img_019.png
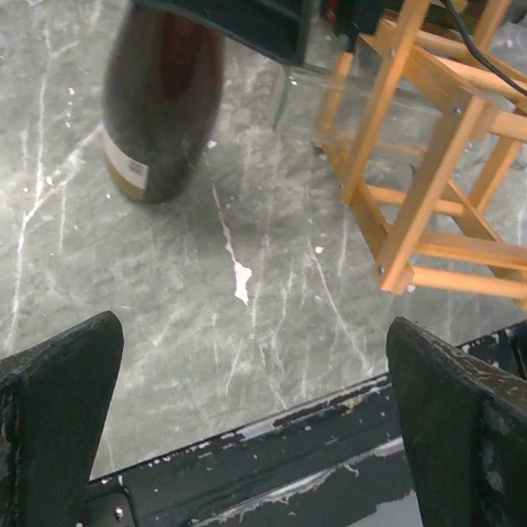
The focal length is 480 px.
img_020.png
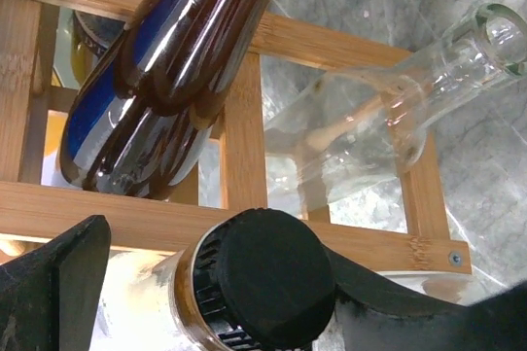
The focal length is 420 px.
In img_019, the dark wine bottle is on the left.
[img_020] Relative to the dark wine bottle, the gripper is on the right.
